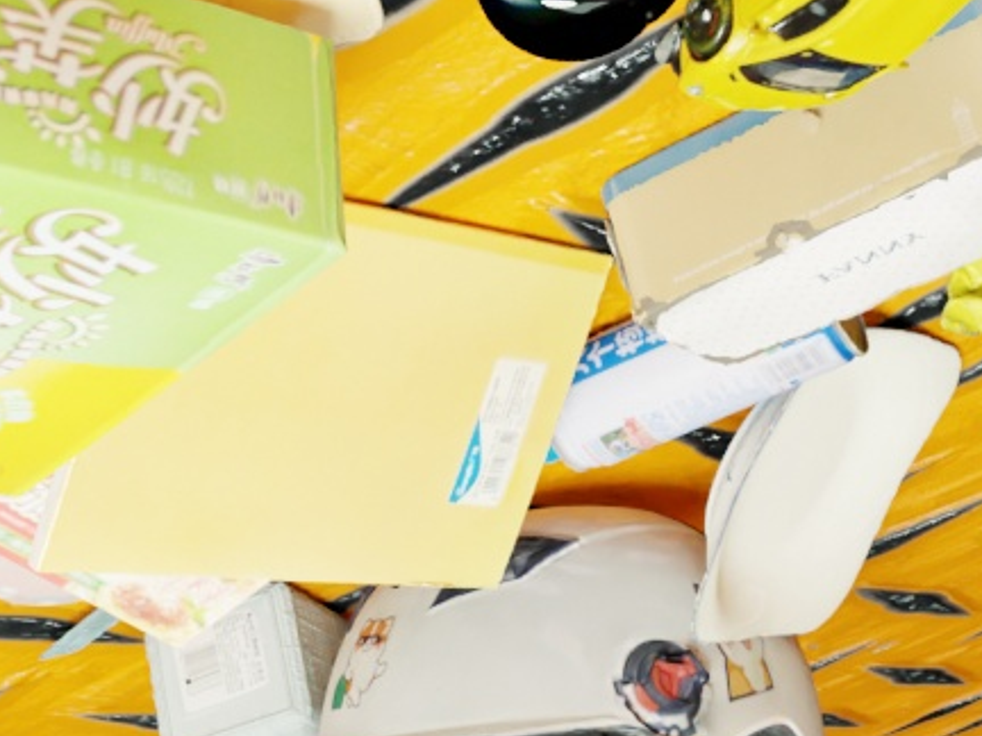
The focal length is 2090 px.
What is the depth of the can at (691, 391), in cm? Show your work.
Opposite edges: (551, 449), (857, 323)
True size ≈ 13.7 cm
Apparent size = √((857 − 551)² + (449 − 323)²) = 331 px
Distance = focal length × true size / apparent size = 2090 × 13.7 / 331 = 86.5 cm
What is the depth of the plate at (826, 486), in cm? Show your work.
Opposite edges: (888, 328), (722, 644)
True size ≈ 16.7 cm
Apparent size = √((888 − 722)² + (644 − 328)²) = 357 px
Distance = focal length × true size / apparent size = 2090 × 16.7 / 357 = 97.8 cm
